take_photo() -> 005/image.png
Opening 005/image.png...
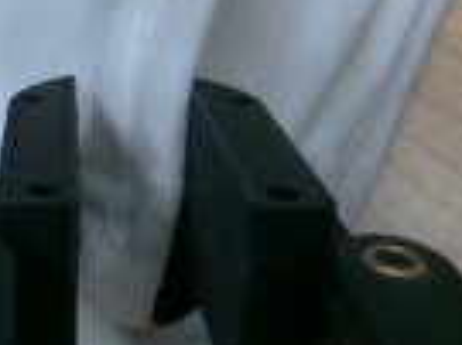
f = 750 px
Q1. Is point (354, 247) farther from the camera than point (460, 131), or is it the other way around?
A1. Probably point (460, 131).

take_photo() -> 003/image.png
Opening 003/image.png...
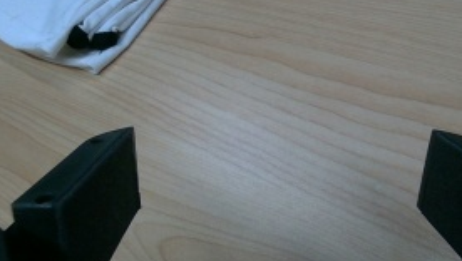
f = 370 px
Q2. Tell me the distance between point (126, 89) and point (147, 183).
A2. Estimated: 7.0 centimeters.

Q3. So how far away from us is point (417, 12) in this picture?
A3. Close to 20.6 centimeters.

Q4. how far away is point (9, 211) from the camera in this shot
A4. Depth: 17.9 centimeters.

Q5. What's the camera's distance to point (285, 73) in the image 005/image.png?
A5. I'd estimate 12.7 centimeters.

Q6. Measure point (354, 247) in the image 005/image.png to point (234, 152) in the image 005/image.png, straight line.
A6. Best guess: 1.6 centimeters.

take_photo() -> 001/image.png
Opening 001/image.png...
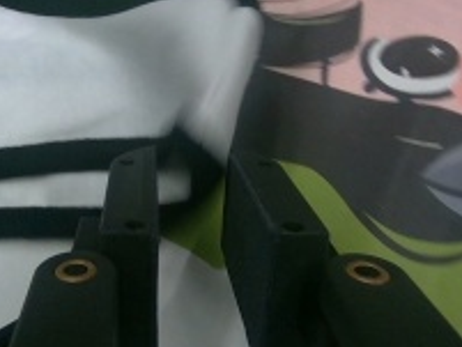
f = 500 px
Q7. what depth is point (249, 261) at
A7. The depth is 8.5 centimeters.

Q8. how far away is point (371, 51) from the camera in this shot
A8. That's 13.9 centimeters.

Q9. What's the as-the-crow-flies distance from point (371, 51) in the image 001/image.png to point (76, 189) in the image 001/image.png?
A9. Close to 8.5 centimeters.

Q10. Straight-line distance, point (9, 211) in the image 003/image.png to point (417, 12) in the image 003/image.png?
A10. Best guess: 24.3 centimeters.

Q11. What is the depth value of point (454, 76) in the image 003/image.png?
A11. Depth: 17.2 centimeters.

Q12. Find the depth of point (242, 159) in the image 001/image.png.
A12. 9.6 centimeters or so.

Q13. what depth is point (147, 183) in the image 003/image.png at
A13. Somewhere near 17.2 centimeters.

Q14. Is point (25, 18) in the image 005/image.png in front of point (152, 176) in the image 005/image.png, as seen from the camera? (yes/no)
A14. no

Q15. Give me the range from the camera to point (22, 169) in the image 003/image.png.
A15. Around 19.5 centimeters.

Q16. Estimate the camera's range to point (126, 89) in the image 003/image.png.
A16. Around 21.7 centimeters.

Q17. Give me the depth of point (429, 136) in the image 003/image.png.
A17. 15.6 centimeters, roughly.

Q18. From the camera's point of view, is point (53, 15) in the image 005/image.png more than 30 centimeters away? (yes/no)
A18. no

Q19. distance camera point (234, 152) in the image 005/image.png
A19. Around 8.3 centimeters.

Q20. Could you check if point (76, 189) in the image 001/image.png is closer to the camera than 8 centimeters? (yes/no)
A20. no

